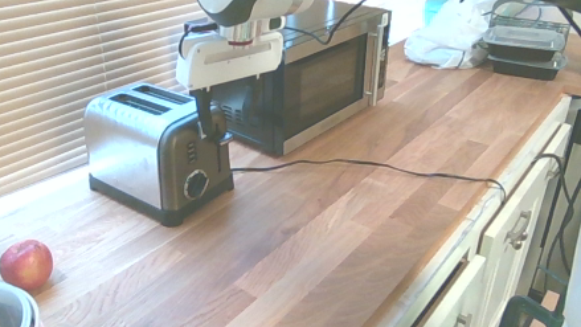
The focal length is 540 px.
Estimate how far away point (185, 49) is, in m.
0.799
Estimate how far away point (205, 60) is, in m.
0.819
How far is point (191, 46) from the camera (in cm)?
79.4
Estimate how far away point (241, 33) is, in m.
0.814
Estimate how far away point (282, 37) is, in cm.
90.2
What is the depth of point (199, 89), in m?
0.855
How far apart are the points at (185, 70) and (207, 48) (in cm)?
4.7
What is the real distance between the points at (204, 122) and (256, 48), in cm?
15.0
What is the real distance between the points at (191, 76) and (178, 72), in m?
0.026
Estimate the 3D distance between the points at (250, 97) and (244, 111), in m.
0.035
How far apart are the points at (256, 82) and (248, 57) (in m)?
0.062
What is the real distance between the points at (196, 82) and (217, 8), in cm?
17.4
